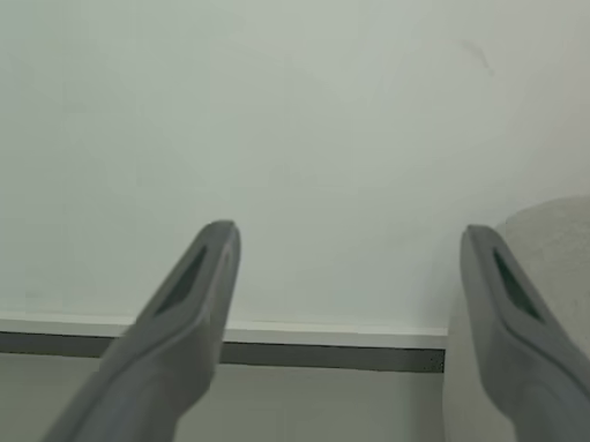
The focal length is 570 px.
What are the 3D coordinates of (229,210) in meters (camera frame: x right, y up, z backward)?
(-0.080, 0.013, -0.688)

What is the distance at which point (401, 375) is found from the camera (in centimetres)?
75.6

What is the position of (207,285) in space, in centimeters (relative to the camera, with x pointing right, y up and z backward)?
(-1.4, -1.0, -9.3)

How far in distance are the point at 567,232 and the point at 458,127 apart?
209 millimetres

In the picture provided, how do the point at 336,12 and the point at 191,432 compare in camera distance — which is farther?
the point at 191,432

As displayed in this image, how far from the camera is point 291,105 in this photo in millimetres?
610

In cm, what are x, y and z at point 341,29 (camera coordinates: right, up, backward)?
(4.5, 19.5, -56.2)

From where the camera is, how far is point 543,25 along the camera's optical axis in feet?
1.73

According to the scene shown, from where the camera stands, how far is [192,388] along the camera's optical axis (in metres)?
0.09

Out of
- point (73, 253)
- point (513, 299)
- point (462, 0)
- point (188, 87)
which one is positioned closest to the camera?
point (513, 299)

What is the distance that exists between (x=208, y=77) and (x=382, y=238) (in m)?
0.27

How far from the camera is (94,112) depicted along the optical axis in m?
0.65

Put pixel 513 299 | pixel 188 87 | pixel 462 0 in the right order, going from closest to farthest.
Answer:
1. pixel 513 299
2. pixel 462 0
3. pixel 188 87

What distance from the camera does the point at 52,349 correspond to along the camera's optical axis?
0.83 metres

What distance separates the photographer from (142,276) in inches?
29.62

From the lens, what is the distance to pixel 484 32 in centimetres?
54.1

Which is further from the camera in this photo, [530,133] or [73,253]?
[73,253]

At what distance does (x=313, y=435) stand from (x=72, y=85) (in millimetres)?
487

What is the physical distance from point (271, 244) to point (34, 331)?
363mm

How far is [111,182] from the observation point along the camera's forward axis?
0.69 m

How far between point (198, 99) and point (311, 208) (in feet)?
0.58

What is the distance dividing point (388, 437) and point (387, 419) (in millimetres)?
28
